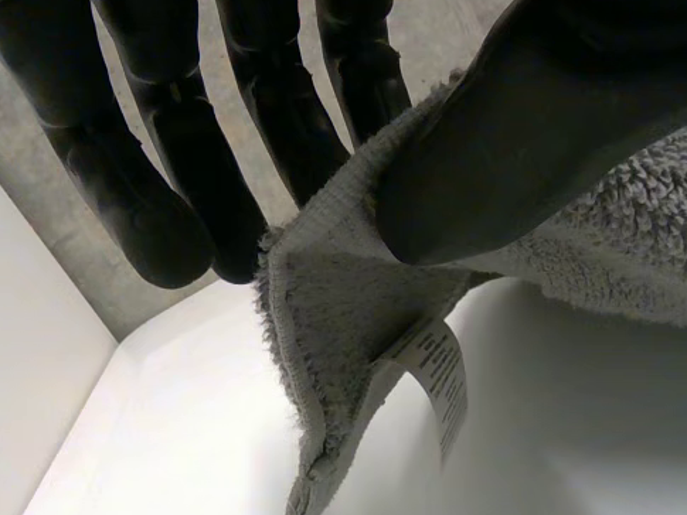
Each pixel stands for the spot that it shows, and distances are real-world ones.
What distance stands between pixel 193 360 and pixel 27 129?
36.1cm

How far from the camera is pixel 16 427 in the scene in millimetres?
426

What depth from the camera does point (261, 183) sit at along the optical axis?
673 mm

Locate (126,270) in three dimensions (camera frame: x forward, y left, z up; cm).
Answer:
(67.2, 26.5, -1.7)

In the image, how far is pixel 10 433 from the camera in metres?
0.417

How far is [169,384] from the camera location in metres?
0.439

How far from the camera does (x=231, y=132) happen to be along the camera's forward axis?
25.73 inches

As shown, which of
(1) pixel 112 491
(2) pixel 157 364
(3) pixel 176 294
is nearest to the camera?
(1) pixel 112 491

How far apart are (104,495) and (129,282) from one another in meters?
0.370

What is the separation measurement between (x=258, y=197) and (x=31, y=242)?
0.260 m

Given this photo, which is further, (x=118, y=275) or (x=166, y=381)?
(x=118, y=275)

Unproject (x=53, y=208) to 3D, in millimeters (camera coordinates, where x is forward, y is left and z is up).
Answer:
(641, 339, 57)

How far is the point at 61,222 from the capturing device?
2.122 feet

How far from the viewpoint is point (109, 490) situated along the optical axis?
13.68 inches

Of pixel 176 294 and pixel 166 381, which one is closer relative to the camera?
pixel 166 381

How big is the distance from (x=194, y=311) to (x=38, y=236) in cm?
21.8

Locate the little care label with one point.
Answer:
(442, 378)

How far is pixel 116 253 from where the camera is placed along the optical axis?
665 mm
